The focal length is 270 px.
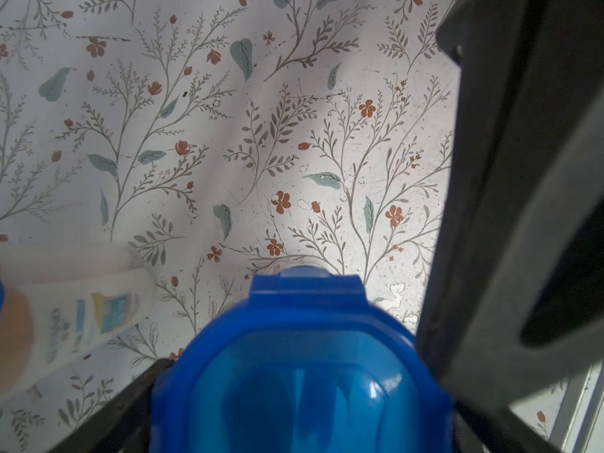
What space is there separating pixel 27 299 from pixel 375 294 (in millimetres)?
204

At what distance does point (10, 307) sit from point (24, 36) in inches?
9.76

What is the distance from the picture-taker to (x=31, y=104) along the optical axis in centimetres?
22.7

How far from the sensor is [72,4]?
228mm

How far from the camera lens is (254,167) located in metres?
0.22

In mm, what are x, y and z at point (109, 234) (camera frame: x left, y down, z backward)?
(157, 6, -223)

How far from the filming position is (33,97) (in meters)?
0.23

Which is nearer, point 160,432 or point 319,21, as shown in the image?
point 160,432

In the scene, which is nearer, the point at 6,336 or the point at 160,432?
the point at 160,432

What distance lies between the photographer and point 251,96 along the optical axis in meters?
0.22

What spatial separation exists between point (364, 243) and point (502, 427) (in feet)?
0.52

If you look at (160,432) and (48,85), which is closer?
(160,432)

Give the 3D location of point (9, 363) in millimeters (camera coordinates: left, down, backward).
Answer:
(113, 50, -107)

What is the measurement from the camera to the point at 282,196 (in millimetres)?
220

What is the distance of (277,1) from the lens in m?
0.22

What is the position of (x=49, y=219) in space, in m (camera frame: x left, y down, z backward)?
(0.207, -0.006, -0.225)

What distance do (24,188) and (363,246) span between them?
0.928 feet

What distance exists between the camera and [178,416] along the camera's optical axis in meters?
0.07

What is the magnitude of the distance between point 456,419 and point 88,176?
0.921 ft

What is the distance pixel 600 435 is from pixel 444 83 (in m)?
0.30

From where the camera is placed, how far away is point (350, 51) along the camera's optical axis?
0.22m

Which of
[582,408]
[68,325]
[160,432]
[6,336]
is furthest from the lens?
[582,408]

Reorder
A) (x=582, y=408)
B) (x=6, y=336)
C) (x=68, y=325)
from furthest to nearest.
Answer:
1. (x=582, y=408)
2. (x=68, y=325)
3. (x=6, y=336)
